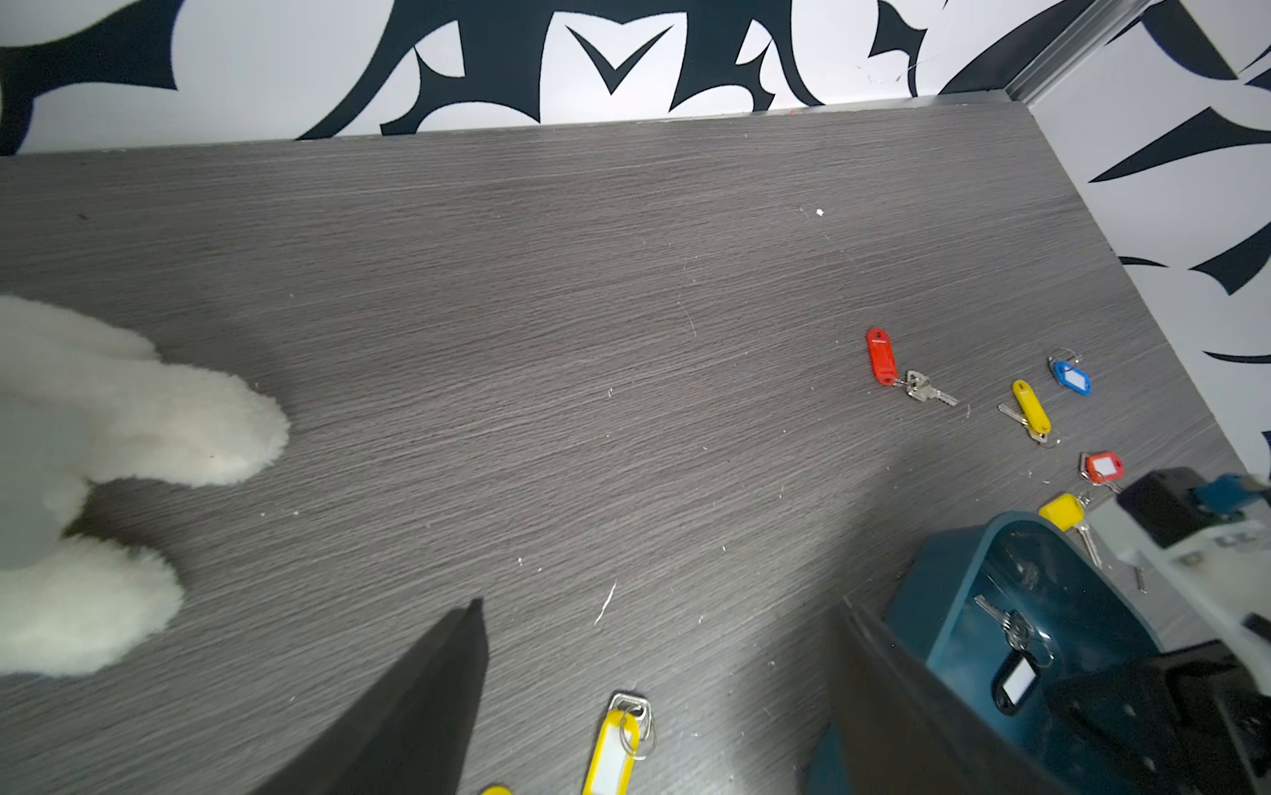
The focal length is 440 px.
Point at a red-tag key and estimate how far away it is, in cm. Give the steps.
Location: (880, 343)
Edge pixels: (875, 328), (889, 385)
Size in the image = √((889 − 875)² + (385 − 328)²) = 59 px
Real size ≈ 4.9 cm
Distance = focal length × real size / size in the image = 440 × 4.9 / 59 = 36.5 cm
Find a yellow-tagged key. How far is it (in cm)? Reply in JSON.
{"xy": [1039, 423], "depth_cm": 40.5}
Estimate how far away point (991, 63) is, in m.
0.55
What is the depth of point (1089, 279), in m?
0.51
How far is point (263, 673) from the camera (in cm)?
21.8
